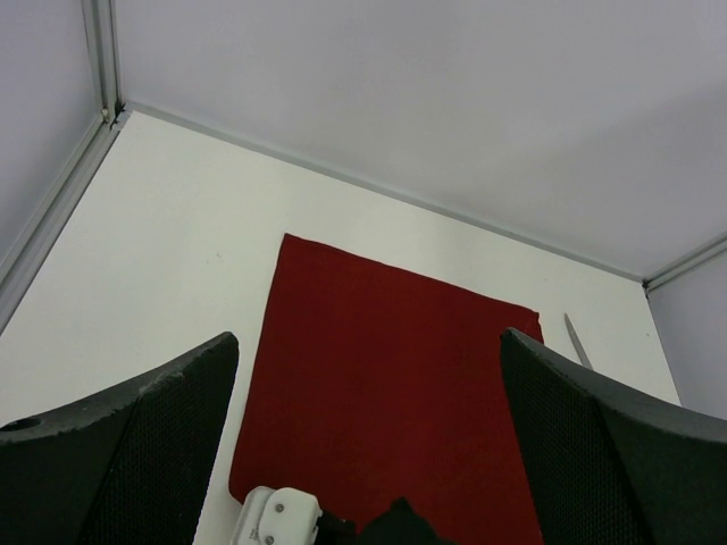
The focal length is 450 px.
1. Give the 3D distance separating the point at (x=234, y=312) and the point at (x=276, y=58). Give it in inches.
15.1 in
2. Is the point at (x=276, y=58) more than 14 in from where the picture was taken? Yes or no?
yes
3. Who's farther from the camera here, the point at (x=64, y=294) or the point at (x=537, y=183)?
the point at (x=537, y=183)
